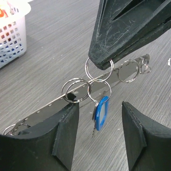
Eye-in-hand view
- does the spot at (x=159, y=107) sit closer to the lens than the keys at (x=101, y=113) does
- no
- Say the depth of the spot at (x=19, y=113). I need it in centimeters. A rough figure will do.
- 28 centimeters
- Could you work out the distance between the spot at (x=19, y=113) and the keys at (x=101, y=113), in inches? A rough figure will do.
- 8 inches
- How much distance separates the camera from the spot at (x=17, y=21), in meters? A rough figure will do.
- 0.32 meters
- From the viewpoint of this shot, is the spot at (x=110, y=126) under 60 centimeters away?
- yes
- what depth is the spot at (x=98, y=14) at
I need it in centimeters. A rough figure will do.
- 12 centimeters
